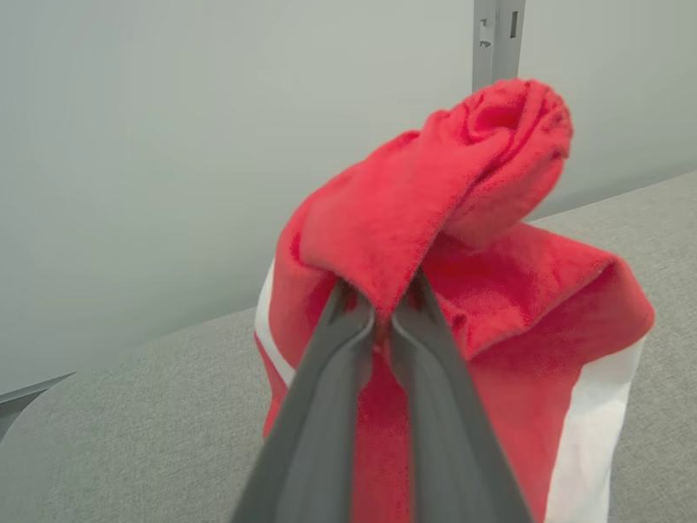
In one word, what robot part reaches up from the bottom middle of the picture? Gripper
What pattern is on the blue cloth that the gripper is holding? The cloth is red and white, not blue
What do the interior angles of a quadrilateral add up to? The interior angles of a quadrilateral add up to 360 degrees.
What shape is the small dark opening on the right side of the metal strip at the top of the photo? A narrow upright rectangle
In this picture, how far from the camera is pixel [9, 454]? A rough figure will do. The z-distance from the camera to pixel [9, 454] is 37 cm.
